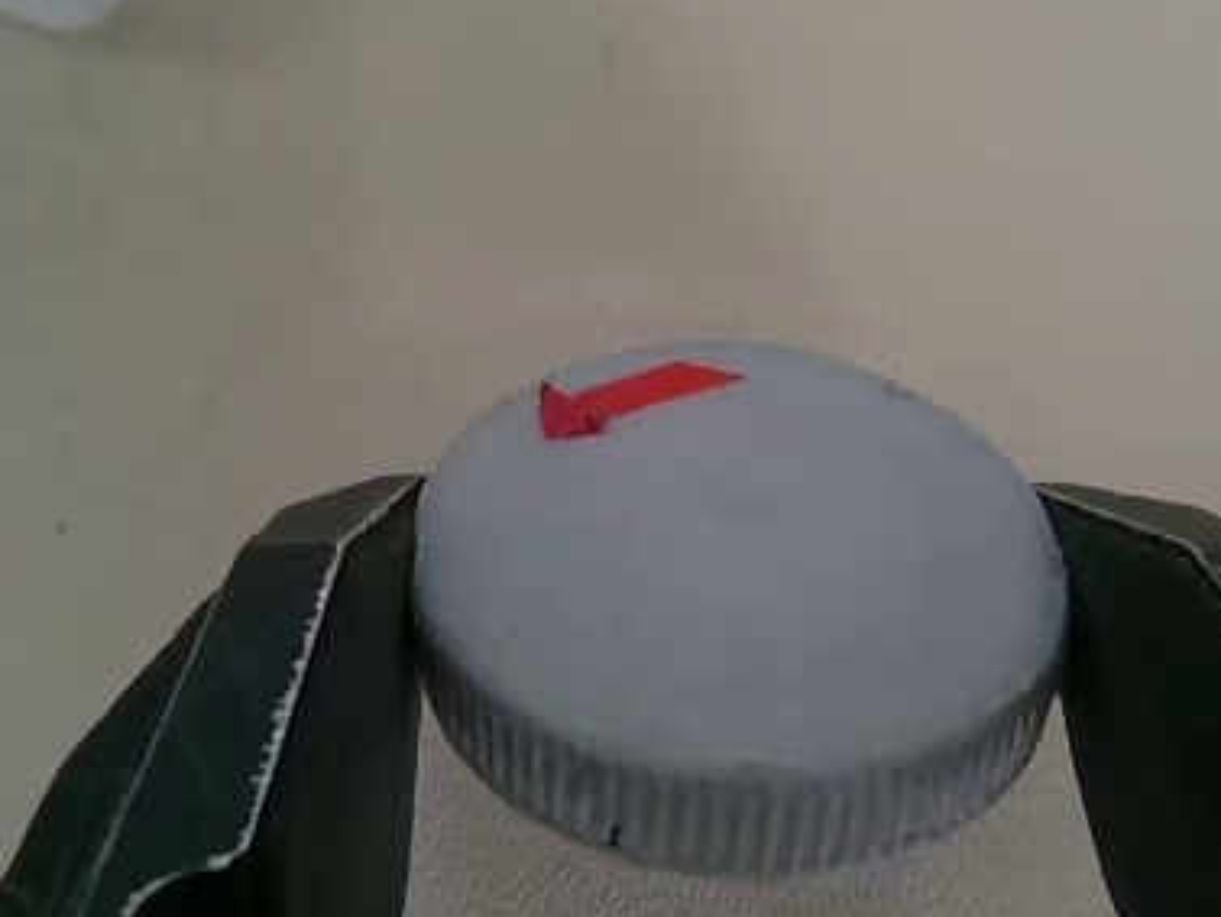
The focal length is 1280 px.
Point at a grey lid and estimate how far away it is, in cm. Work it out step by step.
Position in the image: (746, 630)
Opposite edges: (419, 607), (1063, 607)
Apparent size = 1063 − 419 = 644 px
Actual size ≈ 4.3 cm
Distance = focal length × actual size ÷ apparent size = 1280 × 4.3 ÷ 644 = 8.5 cm
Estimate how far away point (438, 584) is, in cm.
8.5
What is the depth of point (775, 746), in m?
0.07
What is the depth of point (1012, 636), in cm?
8.1
